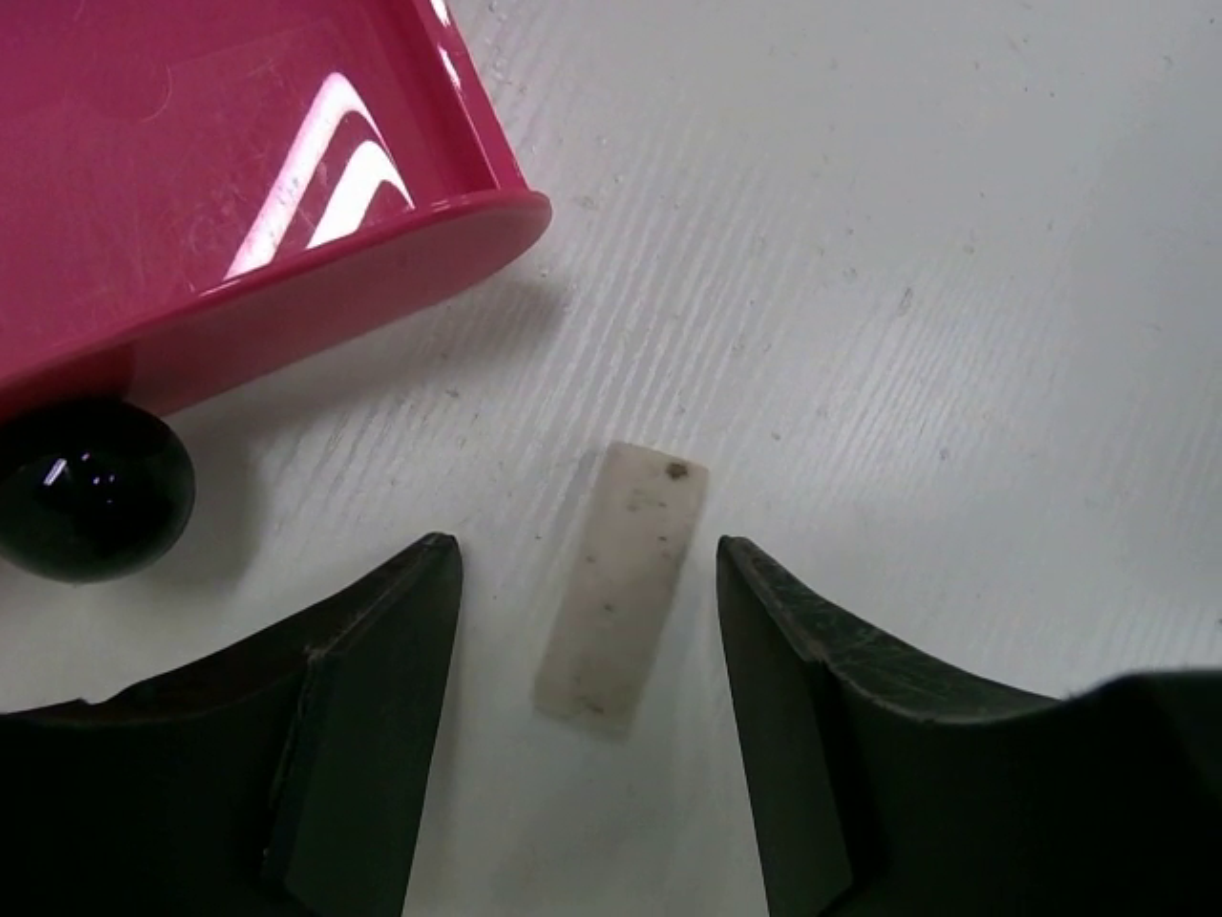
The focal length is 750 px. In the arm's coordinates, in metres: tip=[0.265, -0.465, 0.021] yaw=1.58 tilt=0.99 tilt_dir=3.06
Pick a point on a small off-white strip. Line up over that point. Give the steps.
Small off-white strip: pixel (619, 585)
Going straight down, the gripper lands at: (584, 550)
Gap right in the image ≈ 0.008 m
Gap up in the image ≈ -0.007 m
Image right, in the arm's axes = (cos(yaw), sin(yaw)) = (cos(1.58), sin(1.58)) = (-0.009, 1.000)
Image up, in the arm's axes = (-sin(yaw), cos(yaw)) = (-1.000, -0.009)
Move = gap right × image right + gap up × image up = 0.008 × (-0.009, 1.000) + (-0.007) × (-1.000, -0.009) = (0.007, 0.008) m
Target = tip + move = (0.265, -0.465) + (0.007, 0.008) = (0.272, -0.457) m
Distance to move = √(0.007² + 0.008²) = 0.011 m
Already lined up (within 0.02 m)? 0.011 < 0.02, so yes
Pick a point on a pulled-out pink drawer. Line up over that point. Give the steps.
Pulled-out pink drawer: pixel (191, 153)
Going straight down, the gripper lands at: (584, 550)
Gap right in the image ≈ -0.077 m
Gap up in the image ≈ 0.079 m
Image right, in the arm's axes = (cos(yaw), sin(yaw)) = (cos(1.58), sin(1.58)) = (-0.009, 1.000)
Image up, in the arm's axes = (-sin(yaw), cos(yaw)) = (-1.000, -0.009)
Move = gap right × image right + gap up × image up = -0.077 × (-0.009, 1.000) + 0.079 × (-1.000, -0.009) = (-0.078, -0.078) m
Target = tip + move = (0.265, -0.465) + (-0.078, -0.078) = (0.187, -0.543) m
Distance to move = √((-0.078)² + (-0.078)²) = 0.110 m
Already lined up (within 0.02 m)? 0.110 ≥ 0.02, so no
